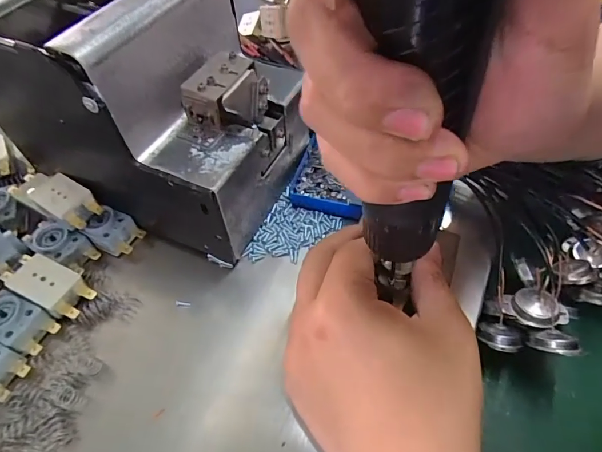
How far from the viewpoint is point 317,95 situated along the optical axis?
4.35 inches

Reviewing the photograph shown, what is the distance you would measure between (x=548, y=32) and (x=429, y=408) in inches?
5.41

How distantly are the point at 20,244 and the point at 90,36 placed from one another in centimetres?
15.9

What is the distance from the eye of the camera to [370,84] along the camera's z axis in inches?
3.84

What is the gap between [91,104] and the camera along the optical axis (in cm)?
19.5

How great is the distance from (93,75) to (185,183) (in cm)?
6.7

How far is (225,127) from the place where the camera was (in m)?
0.241

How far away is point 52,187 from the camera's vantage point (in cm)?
27.5

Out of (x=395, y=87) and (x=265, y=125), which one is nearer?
(x=395, y=87)

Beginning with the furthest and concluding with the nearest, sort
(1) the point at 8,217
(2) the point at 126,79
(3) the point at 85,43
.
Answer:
(1) the point at 8,217
(2) the point at 126,79
(3) the point at 85,43

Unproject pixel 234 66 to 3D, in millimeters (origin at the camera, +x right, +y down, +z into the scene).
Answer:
(-40, -97, 240)

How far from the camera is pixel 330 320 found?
0.170 m

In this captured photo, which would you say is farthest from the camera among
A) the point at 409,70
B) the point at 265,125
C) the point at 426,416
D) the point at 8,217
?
the point at 8,217

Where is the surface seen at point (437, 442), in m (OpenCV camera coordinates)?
(0.053, 0.085, 0.154)

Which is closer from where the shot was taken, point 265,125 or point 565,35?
point 565,35

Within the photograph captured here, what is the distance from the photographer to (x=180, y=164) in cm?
22.6

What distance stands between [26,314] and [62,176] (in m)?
0.096

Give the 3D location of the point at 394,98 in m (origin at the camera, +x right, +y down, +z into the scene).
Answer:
(0.023, -0.032, 0.098)

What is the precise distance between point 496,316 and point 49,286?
11.05 inches

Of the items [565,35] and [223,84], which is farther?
[223,84]

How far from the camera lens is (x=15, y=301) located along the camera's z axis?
0.245 meters

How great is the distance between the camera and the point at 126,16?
197 millimetres

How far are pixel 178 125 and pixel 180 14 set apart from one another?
0.204 ft
